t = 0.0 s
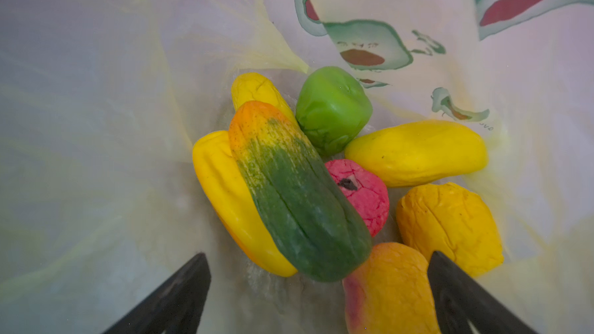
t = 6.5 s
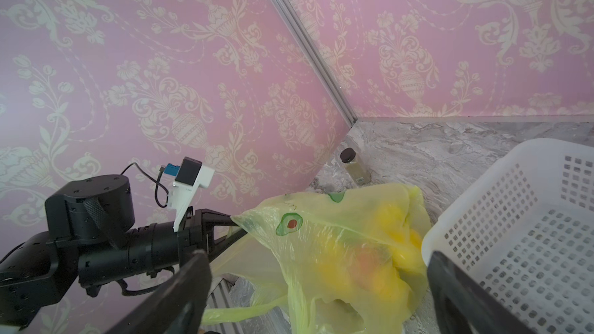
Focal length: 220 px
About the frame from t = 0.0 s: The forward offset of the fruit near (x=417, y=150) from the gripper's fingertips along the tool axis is 0.100 m.
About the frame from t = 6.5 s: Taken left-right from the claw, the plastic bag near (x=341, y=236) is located 0.041 m right.
